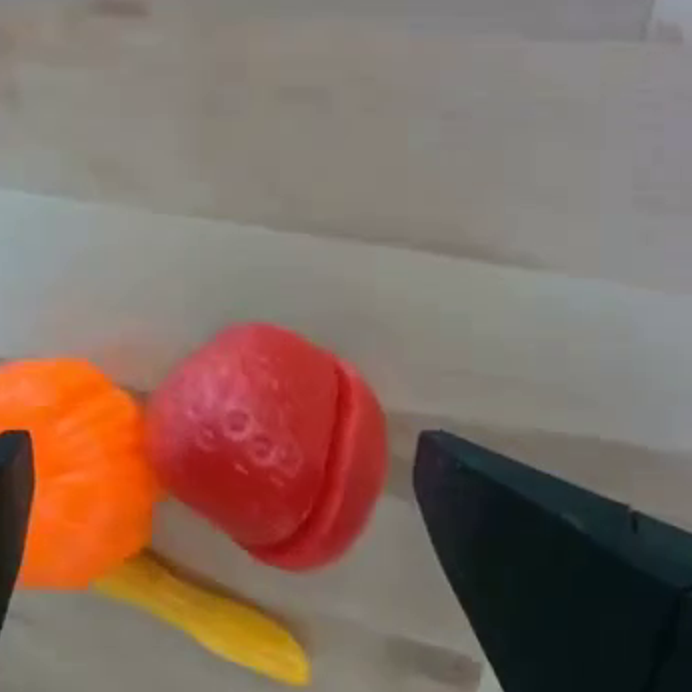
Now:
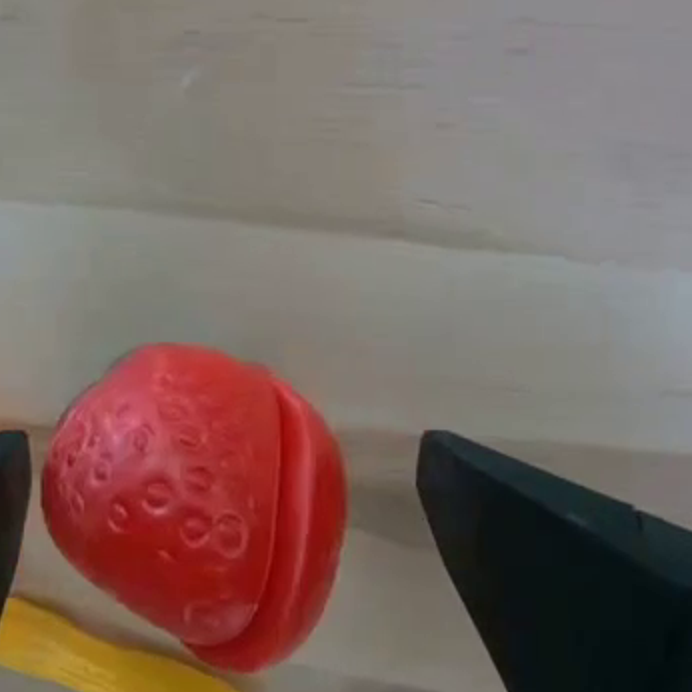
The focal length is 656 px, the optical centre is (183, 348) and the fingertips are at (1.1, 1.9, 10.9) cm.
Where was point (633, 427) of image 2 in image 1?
[648, 427]
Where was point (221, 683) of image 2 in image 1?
[283, 630]
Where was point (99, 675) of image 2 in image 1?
[186, 612]
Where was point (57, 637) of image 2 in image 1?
[157, 581]
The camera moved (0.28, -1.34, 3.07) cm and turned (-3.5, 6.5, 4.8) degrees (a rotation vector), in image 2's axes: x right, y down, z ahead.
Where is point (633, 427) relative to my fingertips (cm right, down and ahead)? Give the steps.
Same point in image 1: (648, 427)
Lens distortion: small
Without the rotation = (648, 427) rotated by (3.5, -6.5, -4.8) degrees = (546, 349)
Parallax in x = 546 − 633 = -87 px
Pixels from centre = 546 − 183 = 363 px
Depth = (focal length × move right − pixels from centre × move ahead) / parallax = (656 × 0.28 − 363 × 3.07) / (-87) = (183.68 − 1114.41) / (-87) = -930.73 / (-87) = 10.7 cm
Right of the camera = (x − centre x) × depth / focal length = (633 − 183) × 10.7 / 656 = 7.3 cm
Down from the camera = (y − centre y) × depth / focal length = (427 − 348) × 10.7 / 656 = 1.3 cm
Offset = (right, down, depth) − fingertips = (7.3, 1.3, 10.7) − (1.1, 1.9, 10.9) = (6.2, -0.6, -0.2) cm
Between the fingers? no
